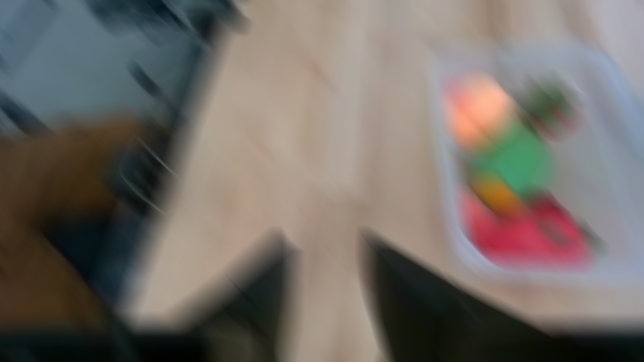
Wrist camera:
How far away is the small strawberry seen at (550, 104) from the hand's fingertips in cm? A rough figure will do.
Around 25 centimeters.
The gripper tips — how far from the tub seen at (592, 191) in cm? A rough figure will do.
Around 24 centimeters.
